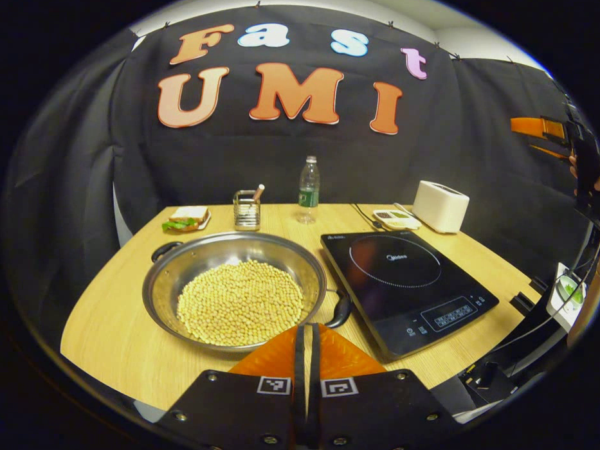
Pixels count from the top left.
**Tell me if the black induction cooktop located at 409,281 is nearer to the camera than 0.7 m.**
yes

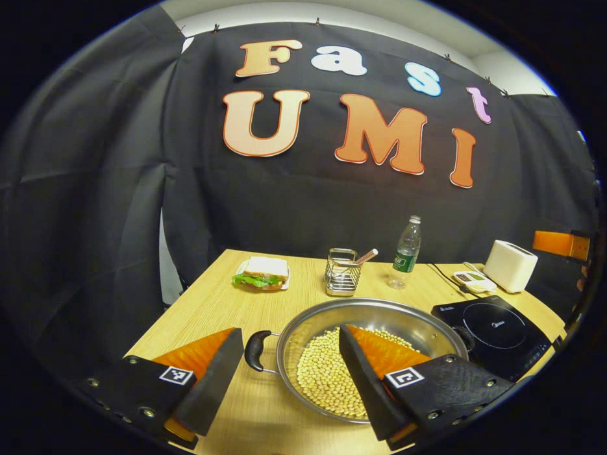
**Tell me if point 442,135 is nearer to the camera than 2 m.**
yes

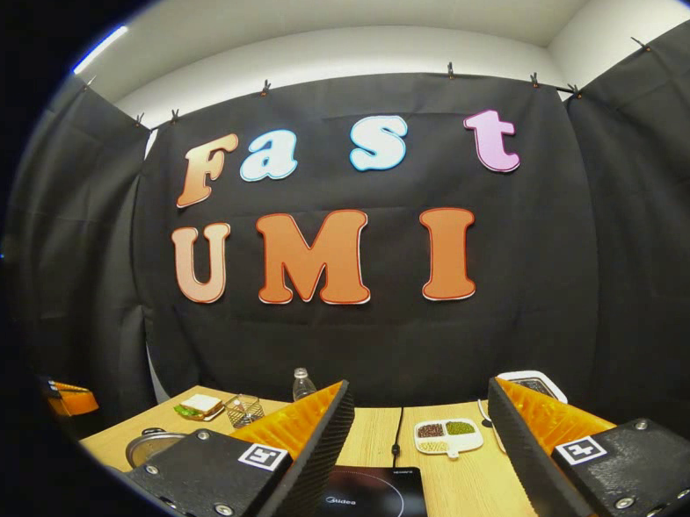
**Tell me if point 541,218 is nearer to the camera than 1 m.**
yes

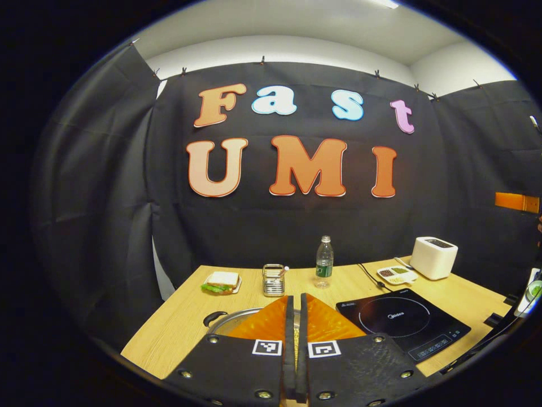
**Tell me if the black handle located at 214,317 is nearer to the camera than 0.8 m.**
yes

